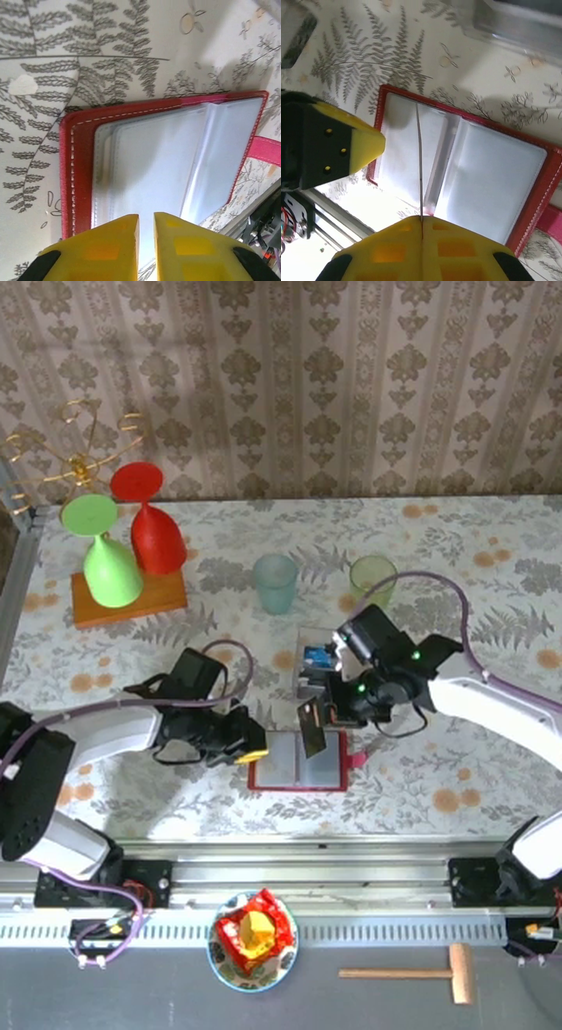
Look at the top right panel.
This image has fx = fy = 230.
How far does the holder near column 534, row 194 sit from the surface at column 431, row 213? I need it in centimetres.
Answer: 9.1 centimetres.
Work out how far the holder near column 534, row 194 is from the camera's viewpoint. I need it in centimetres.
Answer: 15.4 centimetres.
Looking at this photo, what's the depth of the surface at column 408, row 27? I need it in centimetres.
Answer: 18.3 centimetres.
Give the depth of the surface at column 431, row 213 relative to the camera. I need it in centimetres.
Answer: 20.8 centimetres.
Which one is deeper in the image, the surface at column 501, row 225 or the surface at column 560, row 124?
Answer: The surface at column 501, row 225.
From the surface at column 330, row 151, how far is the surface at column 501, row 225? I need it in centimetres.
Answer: 13.6 centimetres.
